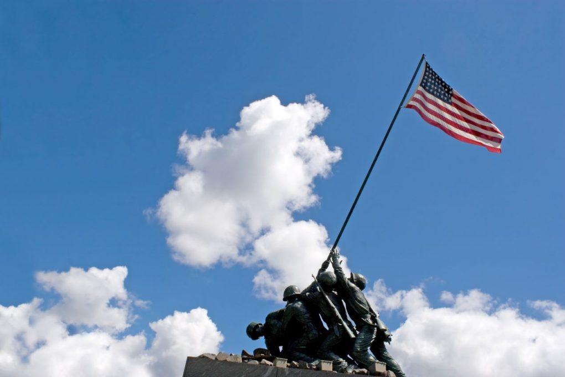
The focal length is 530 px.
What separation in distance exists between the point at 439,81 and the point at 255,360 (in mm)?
9358

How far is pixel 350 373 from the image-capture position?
10898 mm

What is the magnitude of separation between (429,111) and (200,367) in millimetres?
9256

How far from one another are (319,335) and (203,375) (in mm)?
3524

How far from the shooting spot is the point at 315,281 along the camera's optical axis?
44.7 feet

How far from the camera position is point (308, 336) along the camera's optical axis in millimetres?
12867

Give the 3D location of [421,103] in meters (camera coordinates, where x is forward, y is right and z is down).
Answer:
(15.02, 3.94, -2.42)

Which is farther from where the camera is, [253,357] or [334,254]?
[334,254]

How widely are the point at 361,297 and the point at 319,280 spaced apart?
1143 millimetres

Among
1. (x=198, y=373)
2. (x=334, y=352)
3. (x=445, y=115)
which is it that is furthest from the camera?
(x=445, y=115)

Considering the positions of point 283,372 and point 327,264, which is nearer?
point 283,372

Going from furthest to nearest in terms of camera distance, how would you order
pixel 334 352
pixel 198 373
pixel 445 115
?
pixel 445 115
pixel 334 352
pixel 198 373

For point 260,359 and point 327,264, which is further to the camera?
point 327,264

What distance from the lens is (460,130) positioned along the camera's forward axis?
14789 millimetres

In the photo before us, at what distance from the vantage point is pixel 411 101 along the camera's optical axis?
594 inches

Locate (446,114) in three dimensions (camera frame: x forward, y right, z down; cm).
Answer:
(1490, 461, -208)

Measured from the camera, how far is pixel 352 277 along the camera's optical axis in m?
14.0

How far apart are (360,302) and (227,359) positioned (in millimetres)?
3982

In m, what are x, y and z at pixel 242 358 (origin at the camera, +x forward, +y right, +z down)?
(11.34, -0.86, 3.66)

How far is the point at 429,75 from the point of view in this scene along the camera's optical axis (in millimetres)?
15406

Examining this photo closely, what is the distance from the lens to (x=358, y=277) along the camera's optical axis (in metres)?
13.9

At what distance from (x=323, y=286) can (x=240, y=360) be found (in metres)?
3.45

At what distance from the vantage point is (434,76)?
15.4 m
